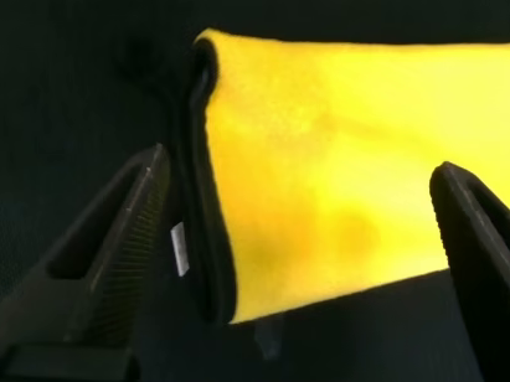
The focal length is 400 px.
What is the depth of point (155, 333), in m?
0.201
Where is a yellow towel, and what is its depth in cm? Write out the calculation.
Location: (398, 169)
Edge pixels: (369, 45), (414, 275)
Apparent span = sqrt((414 - 369)**2 + (275 - 45)**2) = 234 px
Real span ~ 13.5 cm
Distance = focal length * real span / apparent span = 400 * 13.5 / 234 = 23.1 cm
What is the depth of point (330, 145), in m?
0.215
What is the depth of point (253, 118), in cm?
20.0
